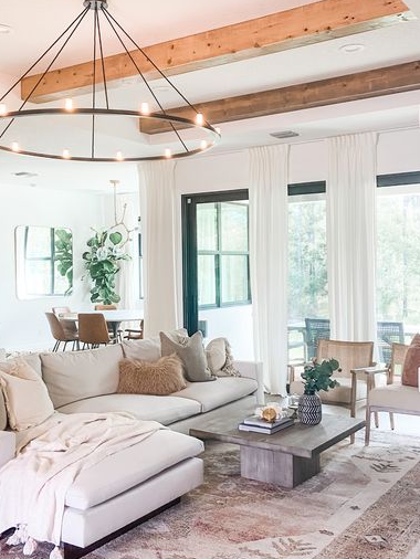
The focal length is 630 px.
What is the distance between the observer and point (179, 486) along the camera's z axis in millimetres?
3789

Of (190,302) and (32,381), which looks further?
(190,302)

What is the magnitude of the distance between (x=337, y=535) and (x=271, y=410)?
107 centimetres

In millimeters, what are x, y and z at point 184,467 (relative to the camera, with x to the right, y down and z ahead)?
(-159, 1150, 3859)

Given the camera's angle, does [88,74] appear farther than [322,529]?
Yes

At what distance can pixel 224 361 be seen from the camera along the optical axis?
236 inches

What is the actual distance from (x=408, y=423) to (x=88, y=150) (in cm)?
455

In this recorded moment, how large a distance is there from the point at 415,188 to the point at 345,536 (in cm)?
395

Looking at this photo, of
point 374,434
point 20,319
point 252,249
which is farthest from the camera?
point 20,319

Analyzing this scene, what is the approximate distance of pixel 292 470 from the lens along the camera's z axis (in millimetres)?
4191

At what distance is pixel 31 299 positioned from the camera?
10.7 metres

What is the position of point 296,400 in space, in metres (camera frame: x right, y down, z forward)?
(0.67, 0.94, 4.92)

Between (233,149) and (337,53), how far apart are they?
8.71 ft

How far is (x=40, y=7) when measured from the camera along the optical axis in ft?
12.9

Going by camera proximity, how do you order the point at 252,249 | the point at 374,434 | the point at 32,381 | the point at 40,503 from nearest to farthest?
1. the point at 40,503
2. the point at 32,381
3. the point at 374,434
4. the point at 252,249

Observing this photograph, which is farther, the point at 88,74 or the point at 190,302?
the point at 190,302

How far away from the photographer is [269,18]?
4.13 m

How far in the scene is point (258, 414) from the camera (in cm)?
446

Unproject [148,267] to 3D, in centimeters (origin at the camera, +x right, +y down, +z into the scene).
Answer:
(-80, -15, 823)

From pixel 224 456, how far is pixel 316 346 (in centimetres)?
190

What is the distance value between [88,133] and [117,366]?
2472 mm

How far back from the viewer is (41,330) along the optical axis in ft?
35.5

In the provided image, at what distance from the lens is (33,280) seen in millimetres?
10766
